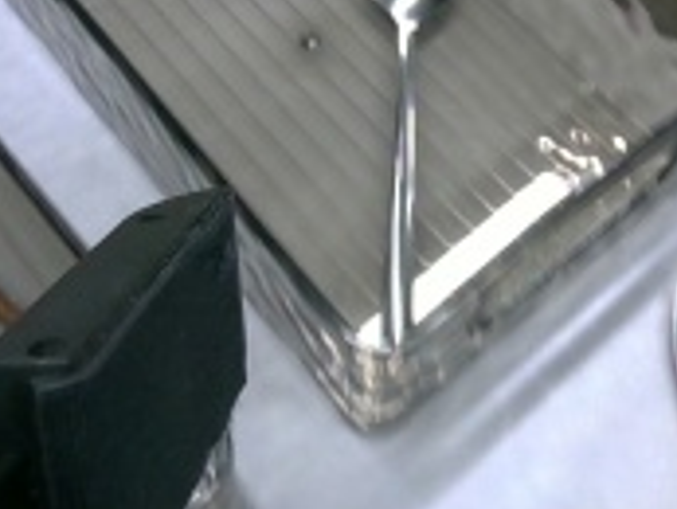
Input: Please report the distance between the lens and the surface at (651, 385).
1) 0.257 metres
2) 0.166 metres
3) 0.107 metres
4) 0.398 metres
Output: 1) 0.257 metres
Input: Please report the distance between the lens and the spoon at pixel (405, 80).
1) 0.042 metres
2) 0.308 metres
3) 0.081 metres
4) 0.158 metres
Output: 2) 0.308 metres
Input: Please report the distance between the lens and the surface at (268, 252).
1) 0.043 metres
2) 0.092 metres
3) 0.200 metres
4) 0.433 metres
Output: 3) 0.200 metres
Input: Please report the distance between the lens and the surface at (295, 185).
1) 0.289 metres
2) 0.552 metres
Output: 1) 0.289 metres
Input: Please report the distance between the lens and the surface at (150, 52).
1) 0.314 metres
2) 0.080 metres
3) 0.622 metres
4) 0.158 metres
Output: 1) 0.314 metres
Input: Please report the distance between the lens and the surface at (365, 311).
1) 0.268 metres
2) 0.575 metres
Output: 1) 0.268 metres
